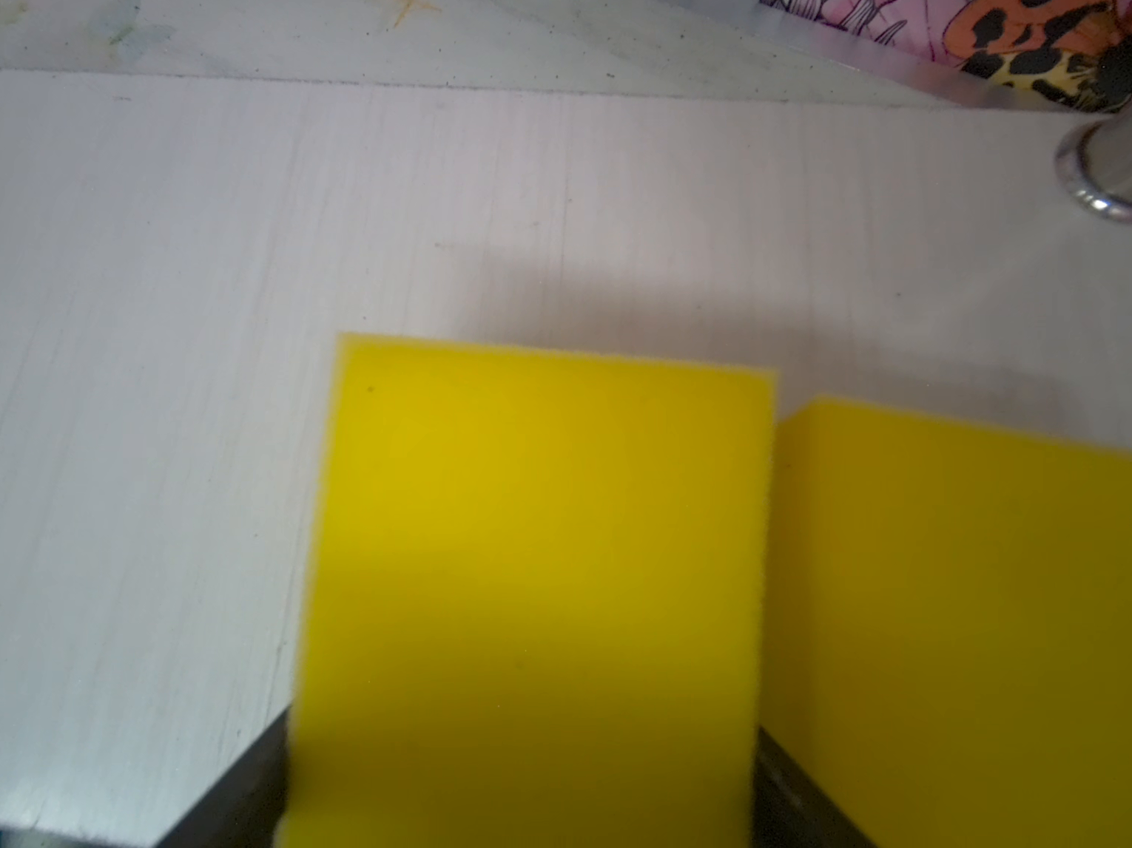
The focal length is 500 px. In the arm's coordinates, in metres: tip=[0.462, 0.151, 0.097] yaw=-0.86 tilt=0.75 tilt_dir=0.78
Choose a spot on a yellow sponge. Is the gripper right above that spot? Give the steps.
Yellow sponge: at (991, 661)
Spot straight below the gripper: (511, 693)
Offset right in the picture: about 0.087 m
Offset up in the picture: about 0.009 m
Picture right, in the arm's axes = (cos(yaw), sin(yaw)) = (cos(-0.86), sin(-0.86)) = (0.652, -0.758)
Picture up, in the arm's axes = (-sin(yaw), cos(yaw)) = (0.758, 0.652)
Move = offset right * picture right + offset up * picture up = 0.087 * (0.652, -0.758) + 0.009 * (0.758, 0.652) = (0.064, -0.060) m
Target = tip + move = (0.462, 0.151) + (0.064, -0.060) = (0.526, 0.091) m
Length of the move = sqrt(0.064^2 + (-0.060)^2) = 0.088 m
Lined up (within 0.02 m)? 0.088 >= 0.02, so no
